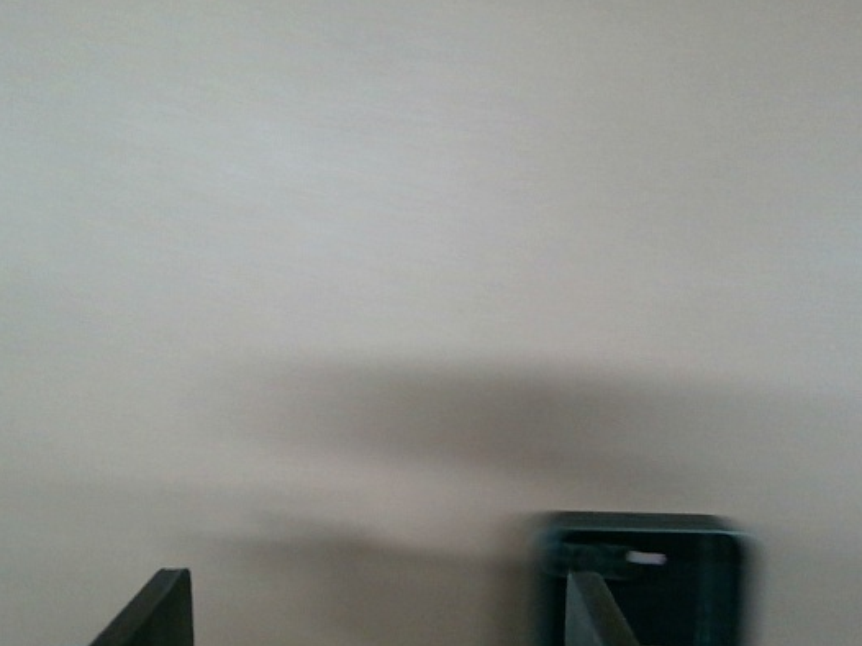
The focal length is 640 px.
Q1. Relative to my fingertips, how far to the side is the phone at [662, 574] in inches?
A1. Right 3.5 inches.

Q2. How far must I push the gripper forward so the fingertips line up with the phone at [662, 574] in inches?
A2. 1.5 inches.

